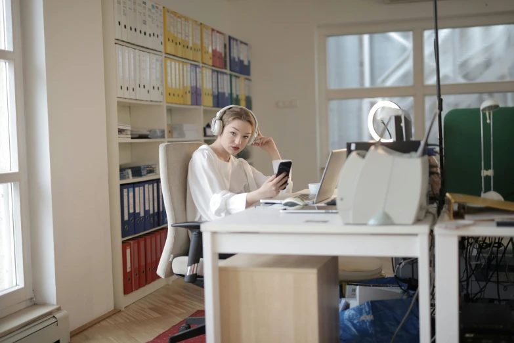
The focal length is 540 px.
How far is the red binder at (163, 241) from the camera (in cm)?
383.6
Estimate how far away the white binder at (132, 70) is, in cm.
351.2
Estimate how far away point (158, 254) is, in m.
3.77
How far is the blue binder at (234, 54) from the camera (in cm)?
509.4
